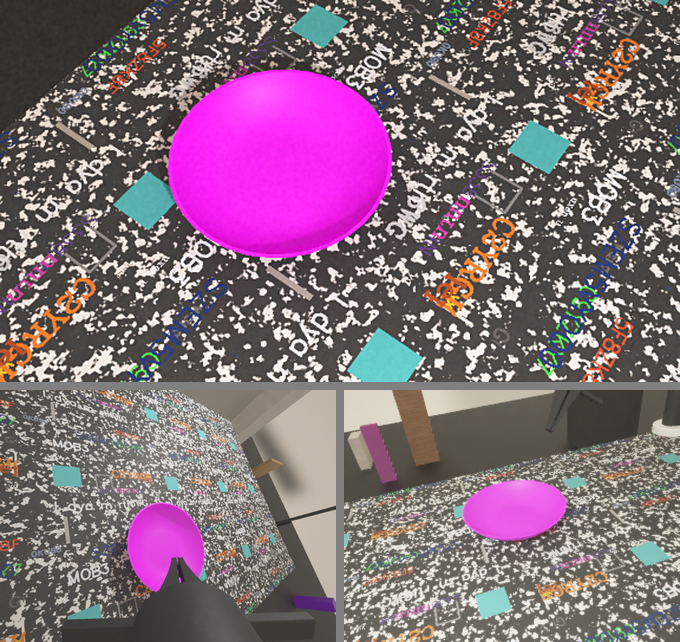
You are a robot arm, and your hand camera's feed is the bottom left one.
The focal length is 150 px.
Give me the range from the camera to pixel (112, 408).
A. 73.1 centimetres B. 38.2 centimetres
B
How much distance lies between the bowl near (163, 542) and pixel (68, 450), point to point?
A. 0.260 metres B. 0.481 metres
A
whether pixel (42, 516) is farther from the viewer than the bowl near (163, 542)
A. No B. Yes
A
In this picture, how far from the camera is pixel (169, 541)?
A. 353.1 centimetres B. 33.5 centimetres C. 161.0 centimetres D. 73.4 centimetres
B
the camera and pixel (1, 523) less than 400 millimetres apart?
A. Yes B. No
A
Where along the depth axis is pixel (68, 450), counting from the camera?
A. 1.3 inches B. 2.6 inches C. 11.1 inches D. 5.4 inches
C
